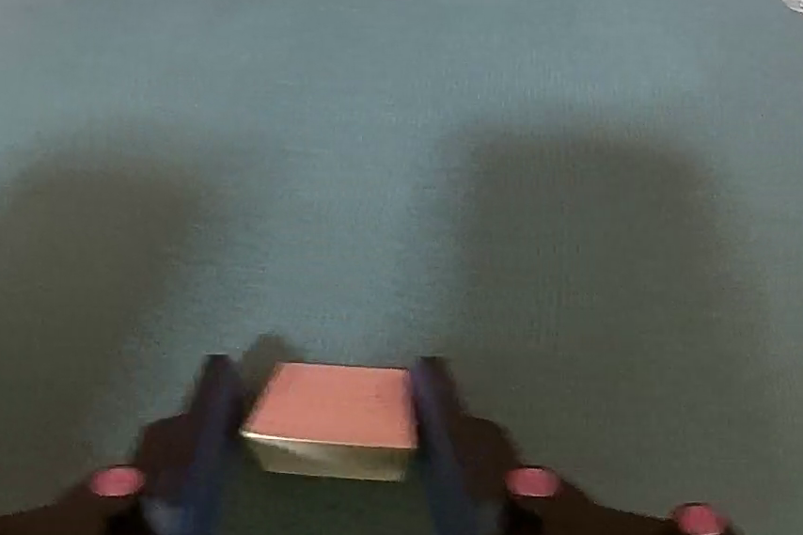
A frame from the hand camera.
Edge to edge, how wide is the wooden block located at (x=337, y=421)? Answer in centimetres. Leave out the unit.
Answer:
3.1
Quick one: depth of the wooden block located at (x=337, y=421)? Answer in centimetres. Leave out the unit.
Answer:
10.4
